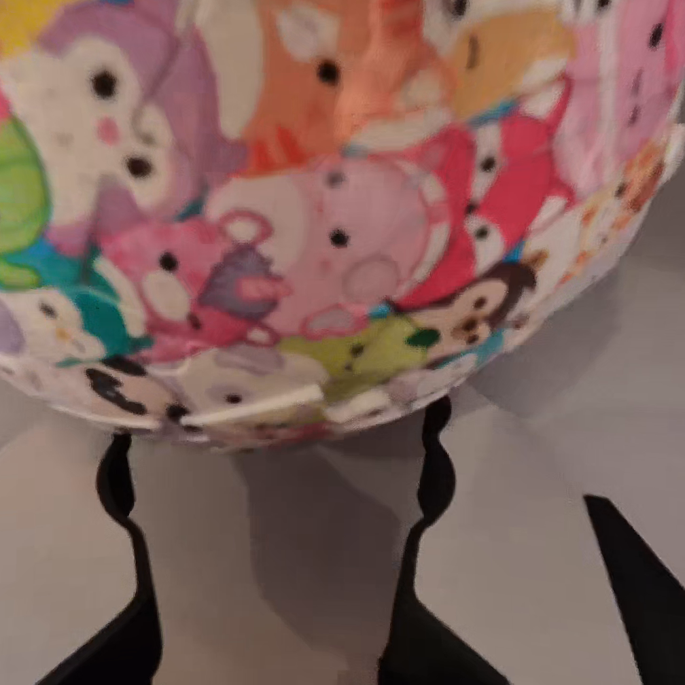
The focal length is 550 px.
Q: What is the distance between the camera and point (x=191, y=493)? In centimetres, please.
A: about 19.0 cm
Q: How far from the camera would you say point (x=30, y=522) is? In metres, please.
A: about 0.075 m
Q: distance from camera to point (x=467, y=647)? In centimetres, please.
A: about 6.3 cm
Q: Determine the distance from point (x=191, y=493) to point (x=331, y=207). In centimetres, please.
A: about 16.5 cm
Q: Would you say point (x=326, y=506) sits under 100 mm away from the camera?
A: no
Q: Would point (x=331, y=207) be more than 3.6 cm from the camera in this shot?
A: yes
